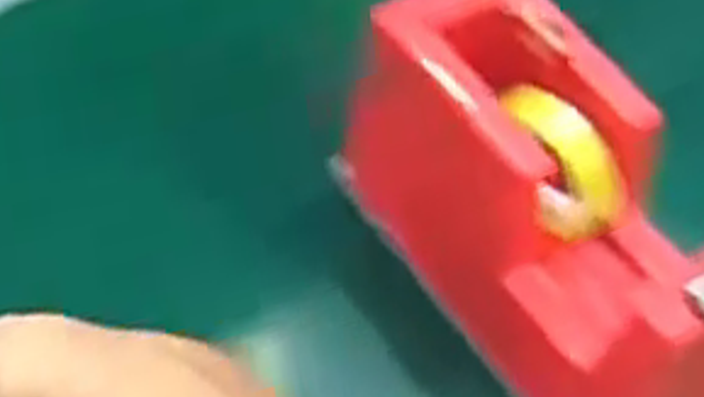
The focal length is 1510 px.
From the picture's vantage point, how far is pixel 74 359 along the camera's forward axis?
276 millimetres

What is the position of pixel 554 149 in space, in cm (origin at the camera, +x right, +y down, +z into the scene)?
(5.3, -1.3, 39.7)

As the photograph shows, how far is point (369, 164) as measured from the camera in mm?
456

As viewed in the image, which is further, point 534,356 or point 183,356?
point 534,356

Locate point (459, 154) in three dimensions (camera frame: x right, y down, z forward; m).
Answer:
(0.029, -0.012, 0.409)

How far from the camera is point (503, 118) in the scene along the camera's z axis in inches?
15.79

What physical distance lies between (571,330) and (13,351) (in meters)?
0.172

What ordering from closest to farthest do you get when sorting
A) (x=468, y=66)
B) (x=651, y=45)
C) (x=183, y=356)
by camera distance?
(x=183, y=356) → (x=468, y=66) → (x=651, y=45)

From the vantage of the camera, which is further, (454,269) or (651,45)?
(651,45)

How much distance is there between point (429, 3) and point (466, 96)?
0.110ft

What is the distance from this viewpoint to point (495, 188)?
0.401 metres

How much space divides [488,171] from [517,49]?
0.125ft

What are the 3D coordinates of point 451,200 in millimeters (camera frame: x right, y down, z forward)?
(28, 1, 422)

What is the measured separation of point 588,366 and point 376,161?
9.5 centimetres

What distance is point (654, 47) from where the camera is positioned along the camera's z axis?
1.813 meters

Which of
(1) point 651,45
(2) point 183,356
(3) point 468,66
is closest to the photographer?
(2) point 183,356

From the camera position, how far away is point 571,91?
1.348ft

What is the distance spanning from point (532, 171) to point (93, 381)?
16.0 cm

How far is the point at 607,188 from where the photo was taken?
0.392 m

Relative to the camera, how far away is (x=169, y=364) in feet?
0.894

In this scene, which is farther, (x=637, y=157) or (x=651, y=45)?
(x=651, y=45)

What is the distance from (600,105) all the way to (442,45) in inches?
1.82

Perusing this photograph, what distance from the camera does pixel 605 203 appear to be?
394 mm
